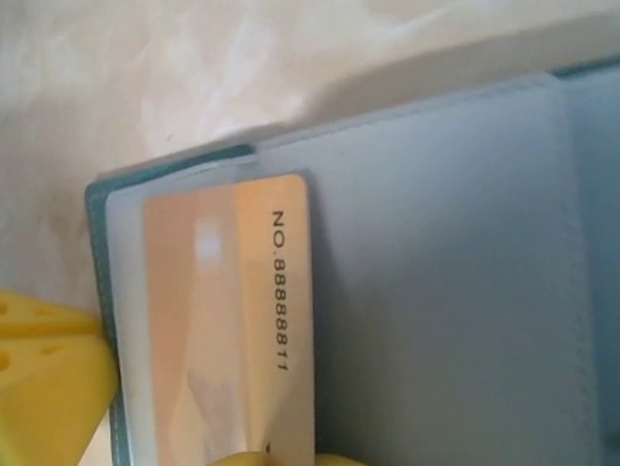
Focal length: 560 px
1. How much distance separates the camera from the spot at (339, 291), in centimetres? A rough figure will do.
9 cm
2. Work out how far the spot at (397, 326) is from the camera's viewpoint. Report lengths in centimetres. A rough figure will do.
9 cm
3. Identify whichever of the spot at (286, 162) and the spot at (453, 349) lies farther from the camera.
The spot at (286, 162)
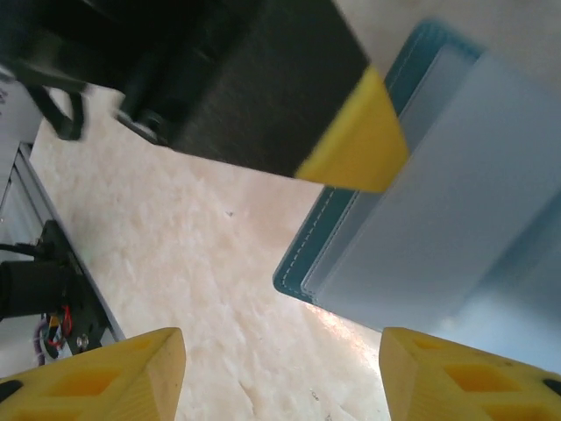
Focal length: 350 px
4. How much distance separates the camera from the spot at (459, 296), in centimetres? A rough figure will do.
13 cm
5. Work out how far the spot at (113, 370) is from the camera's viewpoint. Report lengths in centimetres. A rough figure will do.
7 cm
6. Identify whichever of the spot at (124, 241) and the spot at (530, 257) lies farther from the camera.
The spot at (124, 241)
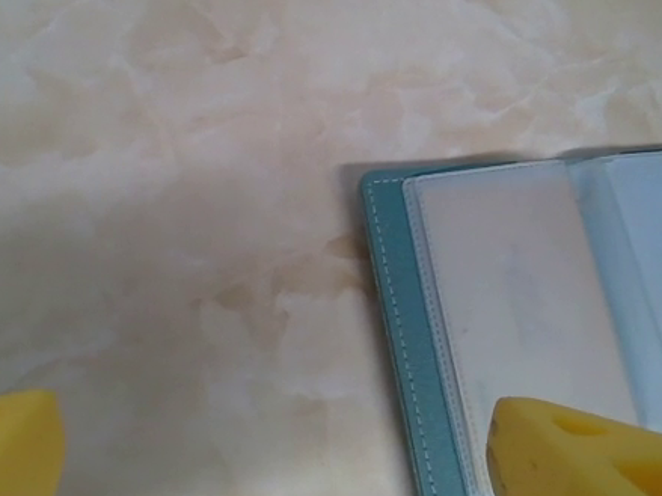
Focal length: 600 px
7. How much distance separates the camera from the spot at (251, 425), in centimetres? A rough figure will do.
16 cm
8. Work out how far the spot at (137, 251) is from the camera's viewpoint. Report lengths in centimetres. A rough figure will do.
16 cm
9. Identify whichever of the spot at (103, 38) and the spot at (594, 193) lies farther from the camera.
The spot at (594, 193)
